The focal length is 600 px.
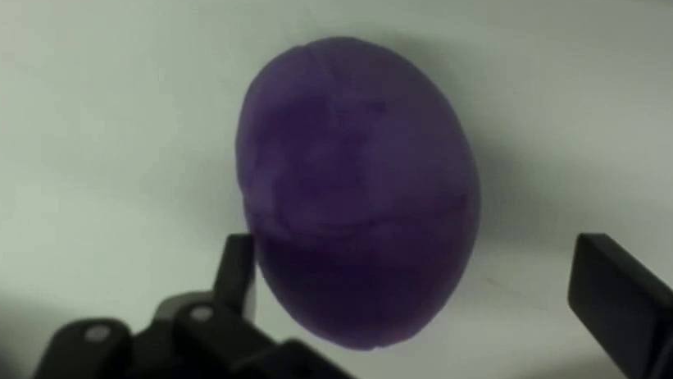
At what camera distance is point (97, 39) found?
0.215 meters

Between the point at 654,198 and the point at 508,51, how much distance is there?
0.065 m

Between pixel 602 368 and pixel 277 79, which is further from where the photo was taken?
pixel 602 368

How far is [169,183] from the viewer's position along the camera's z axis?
214 mm

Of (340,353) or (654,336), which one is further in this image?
(340,353)

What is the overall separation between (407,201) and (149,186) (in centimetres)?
11.1

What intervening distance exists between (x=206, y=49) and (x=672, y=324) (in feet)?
0.528

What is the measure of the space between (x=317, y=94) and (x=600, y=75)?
0.102m

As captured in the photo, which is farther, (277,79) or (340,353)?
(340,353)

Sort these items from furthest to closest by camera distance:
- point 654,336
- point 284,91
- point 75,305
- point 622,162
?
1. point 75,305
2. point 622,162
3. point 284,91
4. point 654,336

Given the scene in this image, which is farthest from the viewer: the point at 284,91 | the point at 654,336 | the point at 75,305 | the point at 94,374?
the point at 75,305

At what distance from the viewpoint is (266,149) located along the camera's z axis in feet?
0.494

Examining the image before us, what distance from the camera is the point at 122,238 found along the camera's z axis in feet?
0.712

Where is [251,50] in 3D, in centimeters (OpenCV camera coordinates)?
(-3.0, -4.9, 20.9)

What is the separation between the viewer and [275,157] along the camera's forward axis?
14.9 cm

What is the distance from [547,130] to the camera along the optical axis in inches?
7.89

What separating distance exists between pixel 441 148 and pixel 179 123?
0.104 meters

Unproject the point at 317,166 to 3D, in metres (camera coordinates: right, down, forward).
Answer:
(-0.005, -0.006, 0.145)

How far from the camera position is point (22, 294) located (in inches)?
8.75

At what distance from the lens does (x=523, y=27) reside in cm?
20.0

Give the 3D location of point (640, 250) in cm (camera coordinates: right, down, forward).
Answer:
(9.6, 1.9, 19.9)

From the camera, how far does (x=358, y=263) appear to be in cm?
14.6
